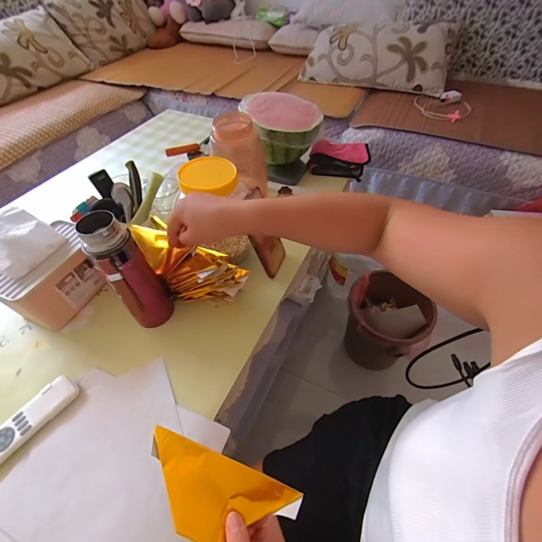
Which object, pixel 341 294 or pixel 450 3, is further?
pixel 450 3

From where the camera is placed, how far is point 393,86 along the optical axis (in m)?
1.248

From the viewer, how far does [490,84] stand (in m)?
1.313

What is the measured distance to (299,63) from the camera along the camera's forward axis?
5.228 feet

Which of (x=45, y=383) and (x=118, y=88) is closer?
(x=45, y=383)

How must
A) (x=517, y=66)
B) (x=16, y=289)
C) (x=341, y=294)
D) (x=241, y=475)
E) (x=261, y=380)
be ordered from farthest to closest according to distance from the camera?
(x=517, y=66) → (x=341, y=294) → (x=261, y=380) → (x=16, y=289) → (x=241, y=475)

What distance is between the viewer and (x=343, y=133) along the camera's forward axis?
1138 mm

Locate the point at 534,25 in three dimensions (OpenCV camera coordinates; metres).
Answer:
(1.169, -1.088, 1.227)

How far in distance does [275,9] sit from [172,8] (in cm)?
63.1

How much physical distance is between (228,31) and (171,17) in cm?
42.2

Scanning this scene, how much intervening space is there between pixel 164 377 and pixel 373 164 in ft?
3.436

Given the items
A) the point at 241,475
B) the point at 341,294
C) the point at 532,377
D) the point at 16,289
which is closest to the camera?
the point at 532,377

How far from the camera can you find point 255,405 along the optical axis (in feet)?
2.621

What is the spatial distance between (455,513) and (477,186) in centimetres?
109.1

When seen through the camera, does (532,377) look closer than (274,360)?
Yes

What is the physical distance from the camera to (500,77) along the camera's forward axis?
1.311 meters

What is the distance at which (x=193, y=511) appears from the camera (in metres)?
0.303

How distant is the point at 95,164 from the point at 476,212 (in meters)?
1.344

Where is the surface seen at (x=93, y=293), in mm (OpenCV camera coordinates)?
(-338, 42, 550)

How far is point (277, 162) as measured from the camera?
742 millimetres

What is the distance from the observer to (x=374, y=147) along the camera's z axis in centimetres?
107.6

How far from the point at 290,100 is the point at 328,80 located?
0.766m

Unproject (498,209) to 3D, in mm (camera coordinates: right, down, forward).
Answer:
(799, -216, 985)
